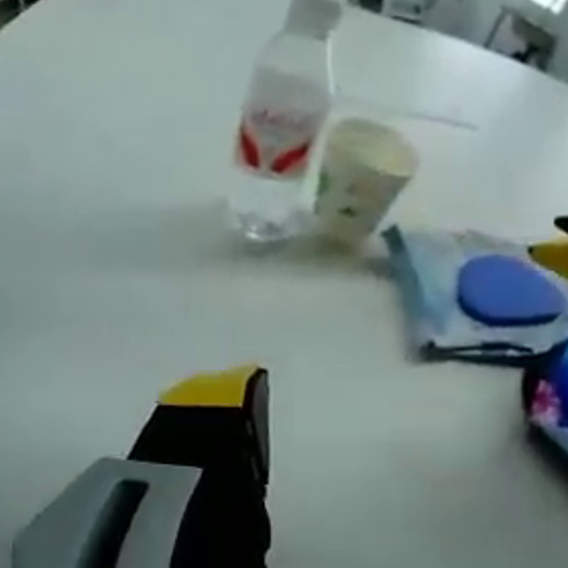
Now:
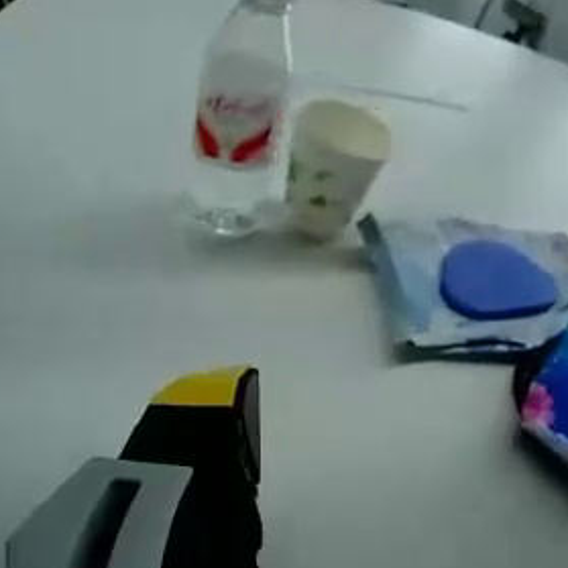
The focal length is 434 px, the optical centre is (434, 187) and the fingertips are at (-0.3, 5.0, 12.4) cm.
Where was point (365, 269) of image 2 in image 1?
[389, 276]
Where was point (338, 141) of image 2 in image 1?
[367, 157]
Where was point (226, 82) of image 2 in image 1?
[272, 99]
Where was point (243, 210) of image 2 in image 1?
[275, 217]
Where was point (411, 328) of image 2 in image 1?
[431, 330]
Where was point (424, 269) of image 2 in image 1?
[443, 278]
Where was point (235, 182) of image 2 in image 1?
[270, 190]
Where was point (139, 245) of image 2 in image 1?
[174, 246]
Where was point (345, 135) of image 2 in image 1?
[373, 151]
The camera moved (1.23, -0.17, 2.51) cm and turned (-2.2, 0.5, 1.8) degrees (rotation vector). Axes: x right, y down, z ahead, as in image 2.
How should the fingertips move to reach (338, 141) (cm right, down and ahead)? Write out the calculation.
In image 1: (367, 157)
Lens distortion: small
Corrected for the turn = (367, 157) rotated by (2.2, -0.5, -1.8) degrees = (362, 142)
Disparity in x = 362 - 338 = 24 px
Pixels from centre = 362 - 434 = -72 px
Depth = (focal length * move right - pixels from centre * move ahead) / disparity = (434 * 1.23 - (-72) * 2.51) / 24 = (533.82 - (-180.72)) / 24 = 714.54 / 24 = 29.8 cm
Right of the camera = (x - centre x) * depth / focal length = (338 - 434) * 29.8 / 434 = -6.6 cm
Down from the camera = (y - centre y) * depth / focal length = (141 - 187) * 29.8 / 434 = -3.2 cm
Offset = (right, down, depth) - fingertips = (-6.6, -3.2, 29.8) - (-0.3, 5.0, 12.4) = (-6.3, -8.2, 17.4) cm
Is that point where the fingertips would close? no
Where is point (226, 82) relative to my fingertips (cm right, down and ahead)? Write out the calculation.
In image 1: (272, 99)
Lens distortion: too large to triangulate
Estimated depth: about 20.5 cm
Right of the camera: about -10.9 cm
Down from the camera: about -5.5 cm
Offset = (right, down, depth) - fingertips = (-10.9, -5.5, 20.5) - (-0.3, 5.0, 12.4) = (-10.6, -10.5, 8.1) cm
Is that point where the fingertips would close? no
